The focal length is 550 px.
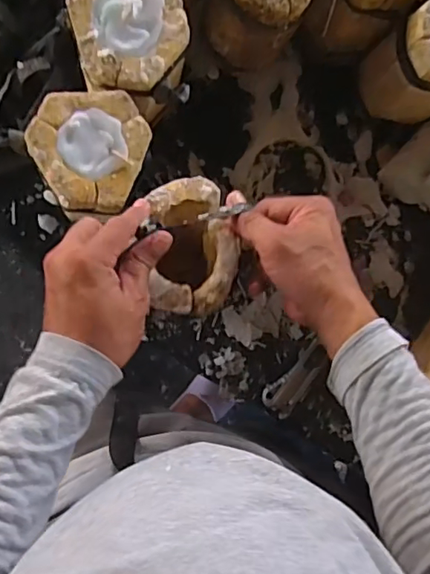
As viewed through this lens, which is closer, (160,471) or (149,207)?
(160,471)

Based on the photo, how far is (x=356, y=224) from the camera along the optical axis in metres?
0.627

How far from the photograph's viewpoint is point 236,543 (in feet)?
0.865

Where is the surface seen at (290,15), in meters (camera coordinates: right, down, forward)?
(0.061, -0.216, 0.470)

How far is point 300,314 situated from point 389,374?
8.9 centimetres

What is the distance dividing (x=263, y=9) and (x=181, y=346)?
0.323 meters

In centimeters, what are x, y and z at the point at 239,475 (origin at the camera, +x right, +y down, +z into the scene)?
(1.6, 12.2, 34.6)

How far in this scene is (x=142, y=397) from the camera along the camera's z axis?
127.9 centimetres

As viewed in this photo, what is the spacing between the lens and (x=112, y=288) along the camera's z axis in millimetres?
389

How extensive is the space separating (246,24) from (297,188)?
0.181 metres

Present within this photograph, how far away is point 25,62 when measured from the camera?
0.522m

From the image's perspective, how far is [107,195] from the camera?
44.5 centimetres

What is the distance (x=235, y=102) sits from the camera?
630 mm

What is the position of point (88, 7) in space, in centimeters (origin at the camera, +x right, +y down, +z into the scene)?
(-9.7, -21.0, 44.1)

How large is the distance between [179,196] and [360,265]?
263mm

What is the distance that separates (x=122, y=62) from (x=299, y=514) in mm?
353

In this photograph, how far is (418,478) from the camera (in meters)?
0.366

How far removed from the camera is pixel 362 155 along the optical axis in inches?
24.55

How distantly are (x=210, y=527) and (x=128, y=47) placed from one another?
35.2cm
